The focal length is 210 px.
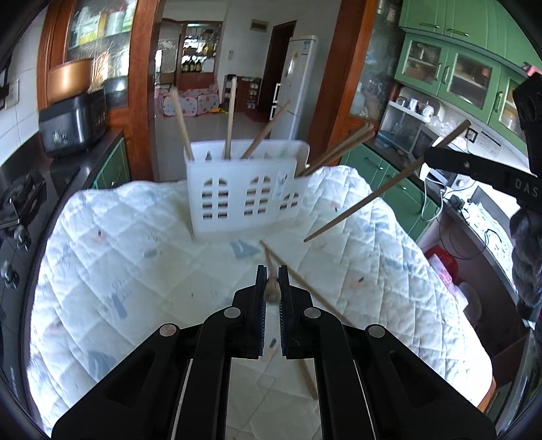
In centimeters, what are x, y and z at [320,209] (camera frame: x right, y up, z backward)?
(10.2, 2.0, -44.3)

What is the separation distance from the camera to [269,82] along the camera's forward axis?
139.40 inches

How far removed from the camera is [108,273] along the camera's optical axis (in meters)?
0.234

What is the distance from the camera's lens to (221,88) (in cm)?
357.0

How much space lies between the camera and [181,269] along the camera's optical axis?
10.86 inches

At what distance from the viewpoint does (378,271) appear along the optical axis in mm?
336

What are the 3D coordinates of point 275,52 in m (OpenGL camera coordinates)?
(0.053, 3.235, -3.121)

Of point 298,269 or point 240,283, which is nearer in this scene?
point 240,283

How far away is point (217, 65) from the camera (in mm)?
3241

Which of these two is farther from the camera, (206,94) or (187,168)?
(206,94)

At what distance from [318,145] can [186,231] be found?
4.218 feet

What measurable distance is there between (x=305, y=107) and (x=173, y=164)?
1.467 m

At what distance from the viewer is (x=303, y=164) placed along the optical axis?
341 mm

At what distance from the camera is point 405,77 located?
0.923m

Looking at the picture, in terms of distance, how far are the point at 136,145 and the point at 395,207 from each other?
1408mm

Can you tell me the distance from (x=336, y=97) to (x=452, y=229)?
3.593 feet

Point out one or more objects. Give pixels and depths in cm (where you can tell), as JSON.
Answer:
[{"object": "white quilted cover", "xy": [135, 270], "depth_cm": 25.3}, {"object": "chopstick", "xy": [271, 291]}, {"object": "white plastic utensil holder", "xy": [247, 189], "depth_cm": 28.3}]

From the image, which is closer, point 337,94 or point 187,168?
point 187,168
